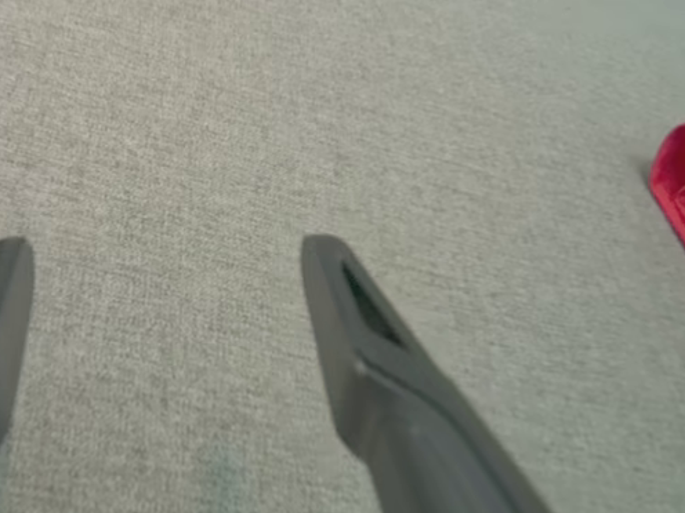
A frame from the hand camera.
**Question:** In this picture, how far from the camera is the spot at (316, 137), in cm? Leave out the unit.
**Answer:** 20.0

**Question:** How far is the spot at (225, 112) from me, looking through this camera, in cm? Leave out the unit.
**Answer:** 18.8

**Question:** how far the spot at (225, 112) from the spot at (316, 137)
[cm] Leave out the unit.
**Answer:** 2.8

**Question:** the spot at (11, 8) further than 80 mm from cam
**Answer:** yes

